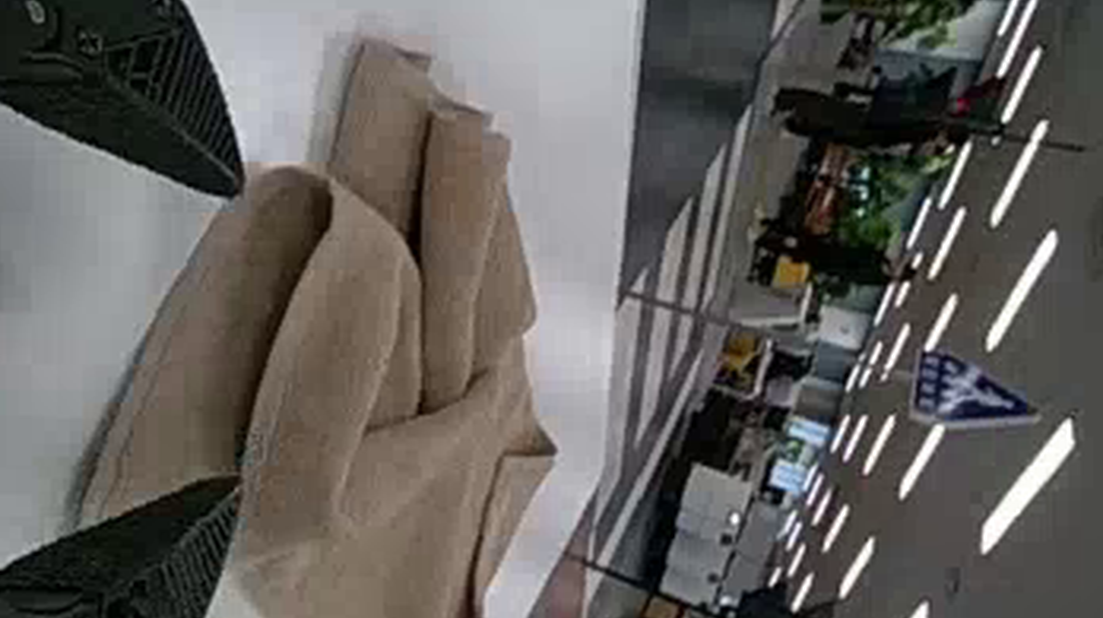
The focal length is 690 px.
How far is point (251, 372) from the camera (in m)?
0.27
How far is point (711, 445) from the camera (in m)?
8.80
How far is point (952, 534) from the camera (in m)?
5.55
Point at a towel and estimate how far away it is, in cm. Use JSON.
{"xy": [353, 305], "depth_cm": 27.1}
